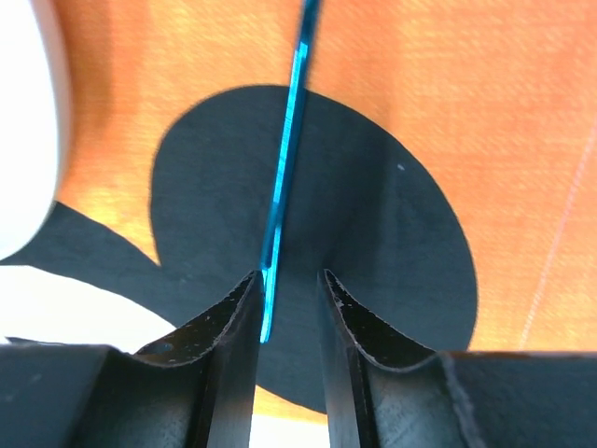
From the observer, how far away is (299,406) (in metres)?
0.20

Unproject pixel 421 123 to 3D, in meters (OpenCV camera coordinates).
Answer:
(0.038, -0.032, 0.112)

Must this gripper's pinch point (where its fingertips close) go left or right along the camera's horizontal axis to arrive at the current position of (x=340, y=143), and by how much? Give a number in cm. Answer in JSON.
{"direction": "right", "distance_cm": 1.8}

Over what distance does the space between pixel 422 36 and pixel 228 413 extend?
0.350ft

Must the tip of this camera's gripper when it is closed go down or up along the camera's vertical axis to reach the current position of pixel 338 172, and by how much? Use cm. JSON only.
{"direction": "up", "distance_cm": 3.9}

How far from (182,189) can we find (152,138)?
0.072 ft

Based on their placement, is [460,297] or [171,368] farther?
[460,297]

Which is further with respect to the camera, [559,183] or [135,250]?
[135,250]

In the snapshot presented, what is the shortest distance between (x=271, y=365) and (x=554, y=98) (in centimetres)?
16.1

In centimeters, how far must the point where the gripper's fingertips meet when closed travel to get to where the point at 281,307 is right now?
2.3

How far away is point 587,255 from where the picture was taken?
0.12 m

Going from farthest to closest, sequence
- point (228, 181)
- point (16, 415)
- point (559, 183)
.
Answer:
point (228, 181), point (559, 183), point (16, 415)

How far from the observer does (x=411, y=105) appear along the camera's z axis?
110 millimetres

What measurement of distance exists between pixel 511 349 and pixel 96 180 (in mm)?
184

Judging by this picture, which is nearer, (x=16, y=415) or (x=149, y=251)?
(x=16, y=415)

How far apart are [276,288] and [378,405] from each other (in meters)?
0.11

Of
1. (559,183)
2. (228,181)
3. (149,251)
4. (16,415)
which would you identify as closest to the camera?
(16,415)

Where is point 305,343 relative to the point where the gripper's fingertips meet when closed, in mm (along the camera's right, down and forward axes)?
(7, 35, 24)

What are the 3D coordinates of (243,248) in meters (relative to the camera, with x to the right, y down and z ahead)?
(-0.023, 0.009, 0.152)

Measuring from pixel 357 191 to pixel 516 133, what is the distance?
5.1cm

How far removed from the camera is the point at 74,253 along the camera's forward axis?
0.574ft

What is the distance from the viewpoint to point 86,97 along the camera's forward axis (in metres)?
0.13

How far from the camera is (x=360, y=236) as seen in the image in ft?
0.45

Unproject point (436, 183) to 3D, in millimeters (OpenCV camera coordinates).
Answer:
(46, -14, 121)

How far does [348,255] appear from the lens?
0.14m

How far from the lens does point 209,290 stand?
16.9 centimetres

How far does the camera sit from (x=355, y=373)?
0.208ft
